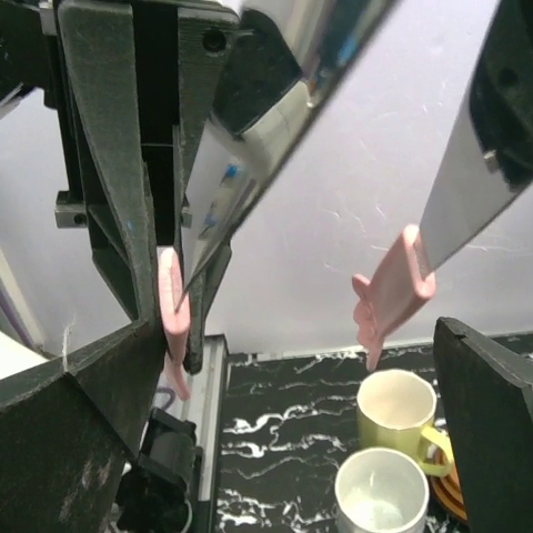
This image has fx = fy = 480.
### Does reaching the white mug @ 383,493 mean moving the hand left or right?
Right.

### How far should the hand move laterally to line up with the pale yellow mug @ 396,399? (in inches) Round it.
Right: 4 inches.

### From the camera, how far is the white mug @ 383,493? (in inches) Round it.
Around 19 inches.

### How much more must the gripper move forward for its fingers to be level with the pale yellow mug @ 396,399? (in inches) Round it.
Around 6 inches.

